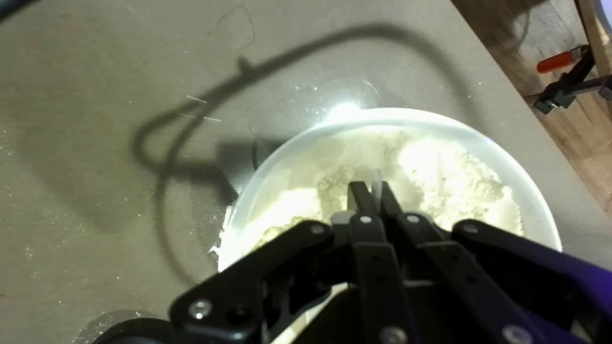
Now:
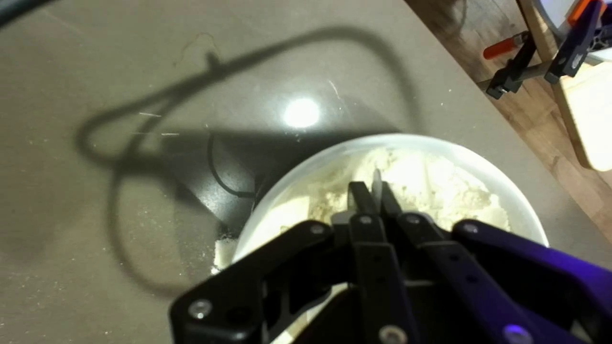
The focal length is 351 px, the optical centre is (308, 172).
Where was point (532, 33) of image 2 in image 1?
[591, 46]
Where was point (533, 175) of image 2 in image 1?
[563, 183]
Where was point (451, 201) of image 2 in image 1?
[461, 190]
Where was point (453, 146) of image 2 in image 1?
[468, 131]
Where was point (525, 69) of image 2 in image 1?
[580, 83]
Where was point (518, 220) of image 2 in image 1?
[530, 216]
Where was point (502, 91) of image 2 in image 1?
[551, 106]
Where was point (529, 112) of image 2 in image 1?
[588, 139]
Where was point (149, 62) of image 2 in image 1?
[188, 30]
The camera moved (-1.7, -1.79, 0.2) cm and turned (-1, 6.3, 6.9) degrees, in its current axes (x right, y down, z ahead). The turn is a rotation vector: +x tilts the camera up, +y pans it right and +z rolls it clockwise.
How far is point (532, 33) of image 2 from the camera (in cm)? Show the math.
In image 1: (591, 46)
Lens distortion: small
Without the rotation = (591, 46) rotated by (1, -6.3, -6.9) degrees = (518, 20)
Shift in x = 518 − 532 = -14 px
Pixels from centre = 518 − 308 = 210 px
Depth = (focal length × move right − pixels from centre × move ahead) ÷ shift = (351 × (-1.7) − 210 × 0.2) ÷ (-14) = (-596.7 − 42) ÷ (-14) = -638.7 ÷ (-14) = 45.6 cm
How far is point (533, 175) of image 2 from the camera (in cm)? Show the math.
In image 1: (563, 183)
Lens distortion: small
Without the rotation = (563, 183) rotated by (1, -6.3, -6.9) degrees = (508, 150)
Shift in x = 508 − 533 = -25 px
Pixels from centre = 508 − 308 = 200 px
Depth = (focal length × move right − pixels from centre × move ahead) ÷ shift = (351 × (-1.7) − 200 × 0.2) ÷ (-25) = (-596.7 − 40) ÷ (-25) = -636.7 ÷ (-25) = 25.5 cm
